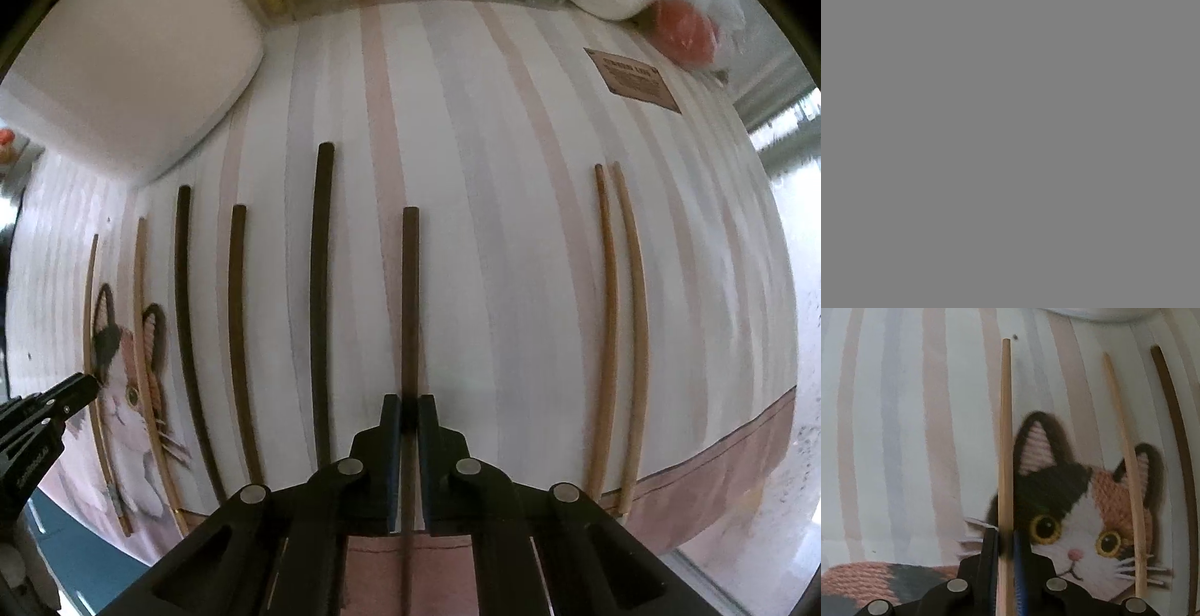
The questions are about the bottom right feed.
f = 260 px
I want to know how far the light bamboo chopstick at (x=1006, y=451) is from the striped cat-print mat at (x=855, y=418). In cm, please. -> 9.9 centimetres
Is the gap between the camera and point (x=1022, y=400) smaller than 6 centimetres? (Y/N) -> N
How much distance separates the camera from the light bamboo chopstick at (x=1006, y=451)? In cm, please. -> 13.2 centimetres
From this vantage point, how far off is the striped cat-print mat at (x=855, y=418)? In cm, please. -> 13.9 centimetres
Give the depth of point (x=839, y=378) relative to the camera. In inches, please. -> 5.6 inches
